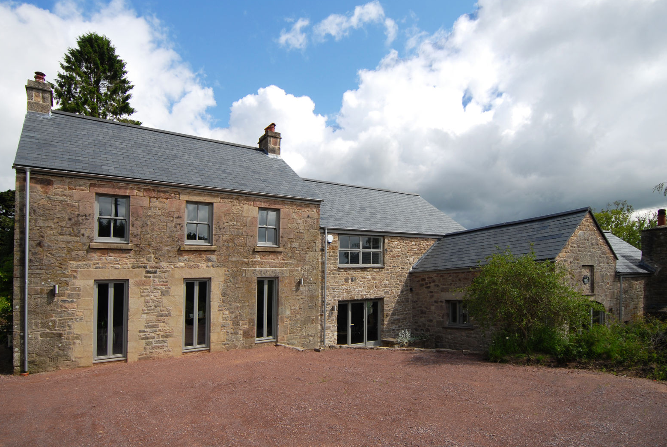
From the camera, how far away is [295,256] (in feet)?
48.8

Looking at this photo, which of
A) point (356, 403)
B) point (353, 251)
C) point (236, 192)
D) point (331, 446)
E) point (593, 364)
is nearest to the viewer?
point (331, 446)

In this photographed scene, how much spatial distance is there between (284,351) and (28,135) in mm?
10609

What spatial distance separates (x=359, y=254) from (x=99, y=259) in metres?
10.2

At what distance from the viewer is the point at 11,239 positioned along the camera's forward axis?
45.8ft

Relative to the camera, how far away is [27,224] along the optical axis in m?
10.3

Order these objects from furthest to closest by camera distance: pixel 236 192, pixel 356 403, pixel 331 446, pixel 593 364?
pixel 236 192 → pixel 593 364 → pixel 356 403 → pixel 331 446

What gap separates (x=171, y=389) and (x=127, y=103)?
2970cm

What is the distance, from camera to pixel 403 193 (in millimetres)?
23659

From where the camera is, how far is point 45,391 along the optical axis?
8.61 meters

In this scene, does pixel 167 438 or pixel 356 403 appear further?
pixel 356 403

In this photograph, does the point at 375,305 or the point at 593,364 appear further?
the point at 375,305

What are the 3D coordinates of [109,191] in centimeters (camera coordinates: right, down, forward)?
(-683, -96, 1154)

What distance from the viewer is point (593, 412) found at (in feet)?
24.0

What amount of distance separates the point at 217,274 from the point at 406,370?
22.5 feet

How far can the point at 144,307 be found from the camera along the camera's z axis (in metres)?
11.8

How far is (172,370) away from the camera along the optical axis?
10512mm

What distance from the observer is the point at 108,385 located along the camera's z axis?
29.8 feet

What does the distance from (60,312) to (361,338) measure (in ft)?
37.7

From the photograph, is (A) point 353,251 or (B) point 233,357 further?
(A) point 353,251

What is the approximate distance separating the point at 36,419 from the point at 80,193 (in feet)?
21.1

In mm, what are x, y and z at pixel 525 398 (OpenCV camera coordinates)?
(4073, 3702, 8137)

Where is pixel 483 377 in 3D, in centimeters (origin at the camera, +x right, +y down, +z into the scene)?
(384, 394, 982)
